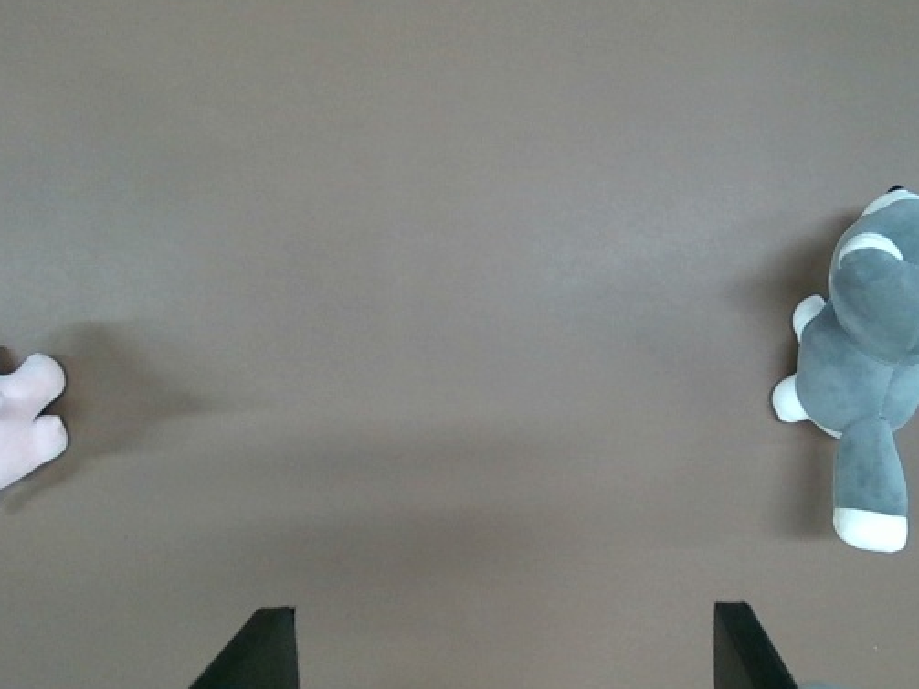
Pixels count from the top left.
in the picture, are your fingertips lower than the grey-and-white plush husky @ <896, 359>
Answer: yes
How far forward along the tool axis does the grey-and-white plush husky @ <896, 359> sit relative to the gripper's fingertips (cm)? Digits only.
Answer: 35.3
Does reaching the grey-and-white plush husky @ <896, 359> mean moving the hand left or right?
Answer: right
